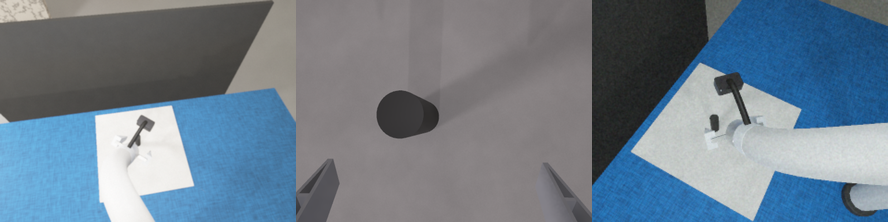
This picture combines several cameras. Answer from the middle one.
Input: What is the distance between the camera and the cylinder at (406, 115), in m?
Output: 0.138 metres
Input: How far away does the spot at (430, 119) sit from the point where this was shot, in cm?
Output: 16.2 centimetres
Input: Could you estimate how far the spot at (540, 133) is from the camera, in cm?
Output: 19.9 centimetres
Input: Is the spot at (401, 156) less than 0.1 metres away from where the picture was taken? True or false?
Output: false
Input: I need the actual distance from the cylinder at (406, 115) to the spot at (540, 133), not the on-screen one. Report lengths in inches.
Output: 4.3 inches
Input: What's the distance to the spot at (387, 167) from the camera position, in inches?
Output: 8.2 inches
